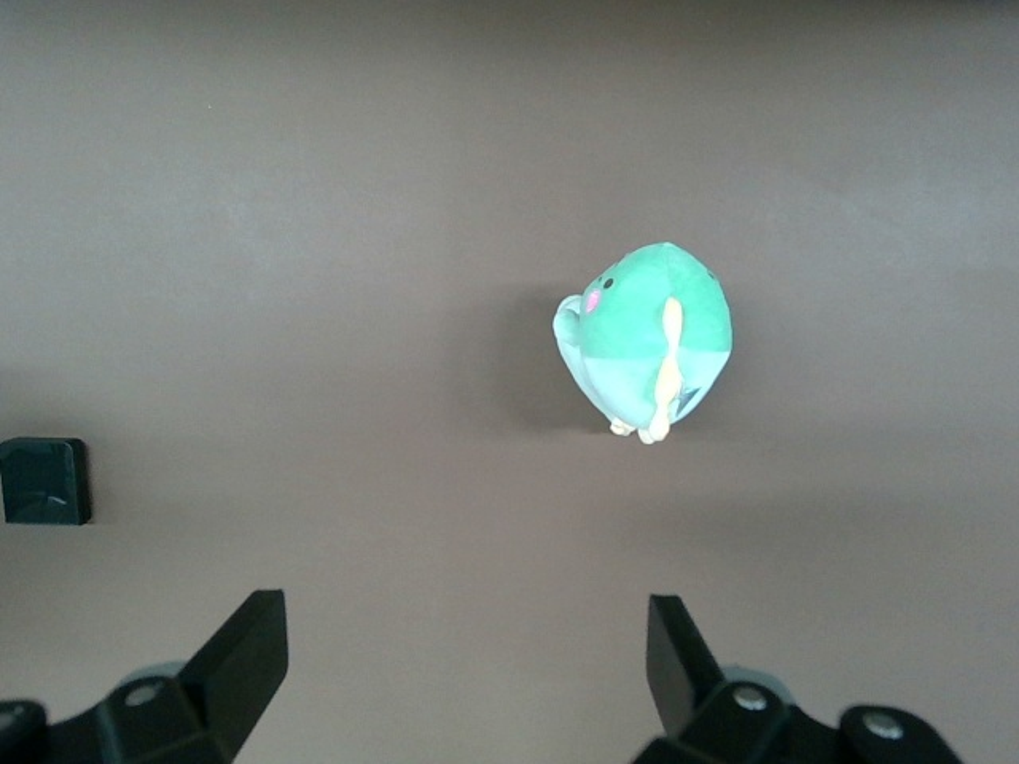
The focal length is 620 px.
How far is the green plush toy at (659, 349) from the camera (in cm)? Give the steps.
Physical size ~ 10.7 cm
Edges: (605, 272), (698, 403)
Size in the image = sqrt((698 - 605)**2 + (403 - 272)**2) = 161 px
Distance = focal length * physical size / size in the image = 620 * 10.7 / 161 = 41.2 cm
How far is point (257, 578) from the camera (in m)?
0.608
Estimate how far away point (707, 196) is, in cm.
55.1
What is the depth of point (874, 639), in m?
0.599
